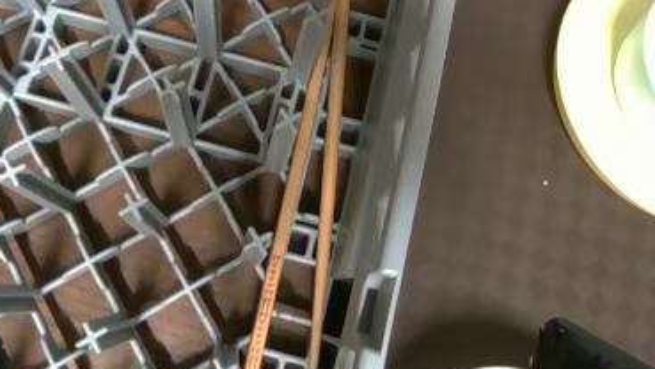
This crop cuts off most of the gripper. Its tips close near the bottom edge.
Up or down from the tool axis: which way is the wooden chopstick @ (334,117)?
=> down
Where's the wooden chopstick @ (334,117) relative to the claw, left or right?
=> right
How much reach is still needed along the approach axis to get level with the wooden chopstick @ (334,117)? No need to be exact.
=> 23 centimetres
